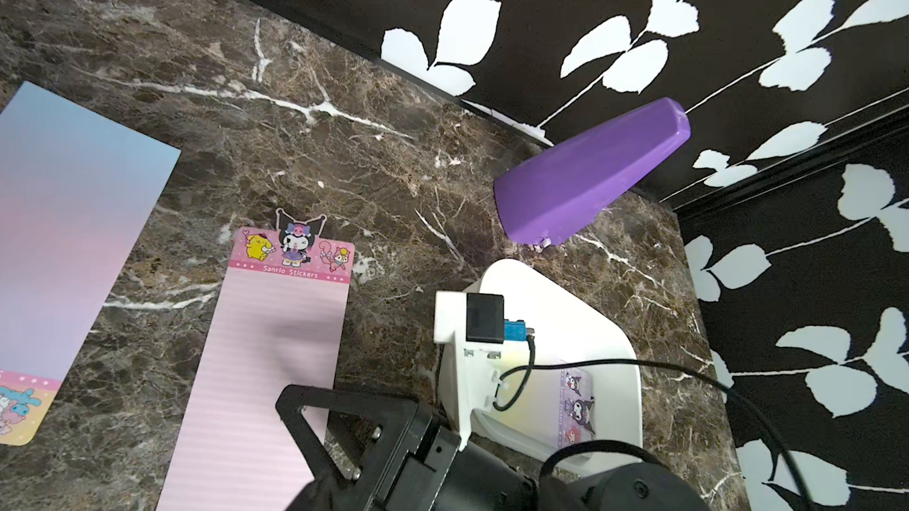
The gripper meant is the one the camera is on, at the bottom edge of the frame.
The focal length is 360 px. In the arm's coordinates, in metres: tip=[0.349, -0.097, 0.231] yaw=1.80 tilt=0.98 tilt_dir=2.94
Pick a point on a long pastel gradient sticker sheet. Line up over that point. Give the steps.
Long pastel gradient sticker sheet: pixel (32, 221)
Going straight down, the gripper lands at: (272, 462)
Offset right in the picture ~ -0.168 m
Offset up in the picture ~ 0.136 m
Picture right, in the arm's axes = (cos(yaw), sin(yaw)) = (cos(1.80), sin(1.80)) = (-0.227, 0.974)
Picture up, in the arm's axes = (-sin(yaw), cos(yaw)) = (-0.974, -0.227)
Move = offset right * picture right + offset up * picture up = -0.168 * (-0.227, 0.974) + 0.136 * (-0.974, -0.227) = (-0.094, -0.195) m
Goal = tip + move = (0.349, -0.097) + (-0.094, -0.195) = (0.255, -0.292) m
Length of the move = sqrt((-0.094)**2 + (-0.195)**2) = 0.216 m
Lined up already (within 0.02 m)? 0.216 >= 0.02, so no
